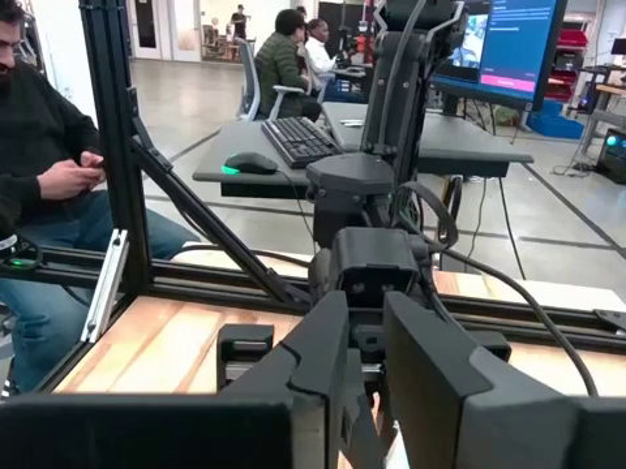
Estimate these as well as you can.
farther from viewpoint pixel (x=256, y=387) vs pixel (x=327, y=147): pixel (x=327, y=147)
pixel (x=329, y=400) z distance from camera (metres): 0.06
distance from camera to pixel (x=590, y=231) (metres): 3.10
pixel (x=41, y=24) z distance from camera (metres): 3.40
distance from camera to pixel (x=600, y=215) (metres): 3.41
